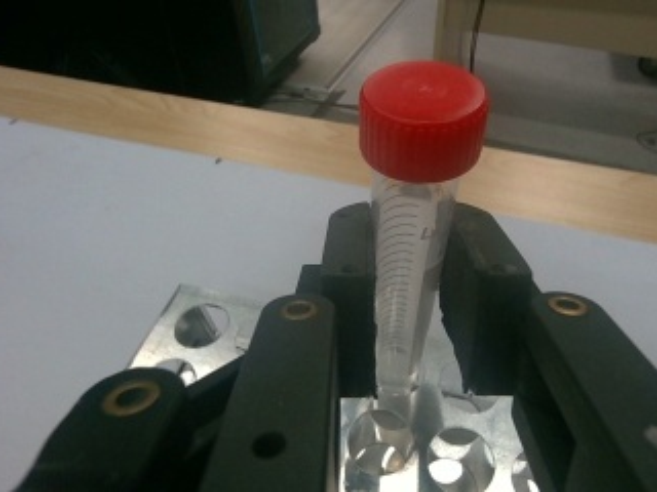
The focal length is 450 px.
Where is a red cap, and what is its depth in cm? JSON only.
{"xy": [421, 97], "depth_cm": 6.6}
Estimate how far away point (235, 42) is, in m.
1.35
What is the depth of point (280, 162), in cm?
37.1
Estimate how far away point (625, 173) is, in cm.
36.0
